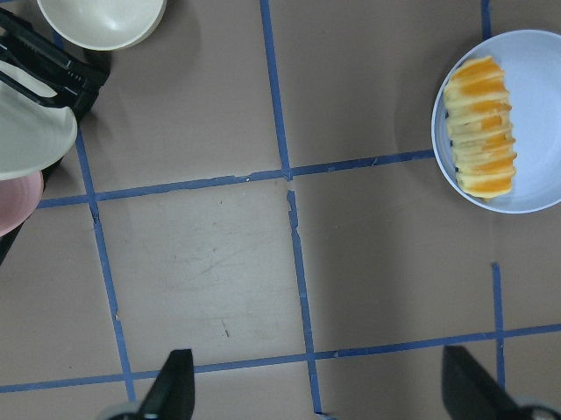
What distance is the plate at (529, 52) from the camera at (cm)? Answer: 45.0 cm.
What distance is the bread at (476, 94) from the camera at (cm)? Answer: 41.9 cm.
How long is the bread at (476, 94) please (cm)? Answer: 14.9 cm.
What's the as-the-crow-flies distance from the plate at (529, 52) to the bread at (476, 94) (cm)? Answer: 9.7 cm.
